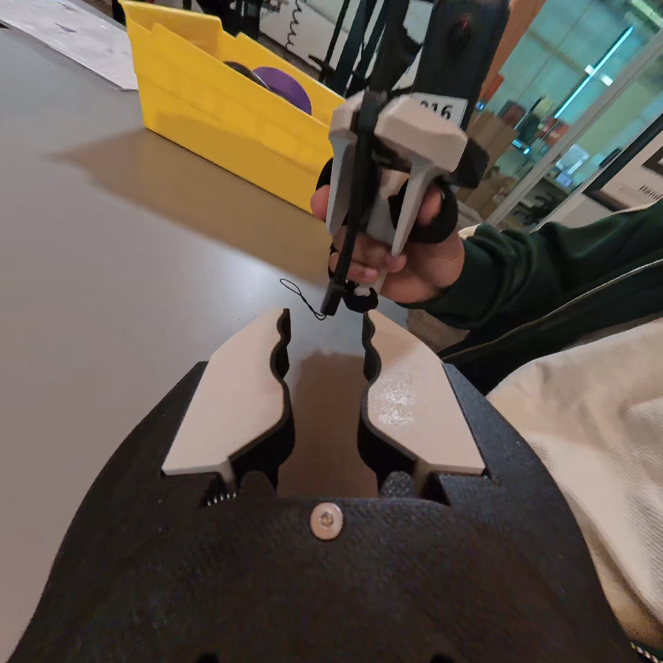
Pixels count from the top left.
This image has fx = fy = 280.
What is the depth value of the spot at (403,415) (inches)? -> 2.9 inches
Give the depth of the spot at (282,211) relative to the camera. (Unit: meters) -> 0.356 meters
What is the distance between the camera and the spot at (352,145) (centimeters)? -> 12.1 centimeters
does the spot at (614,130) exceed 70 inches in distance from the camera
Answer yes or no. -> yes
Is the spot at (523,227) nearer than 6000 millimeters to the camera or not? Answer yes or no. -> yes
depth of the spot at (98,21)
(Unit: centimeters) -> 47.5 centimeters
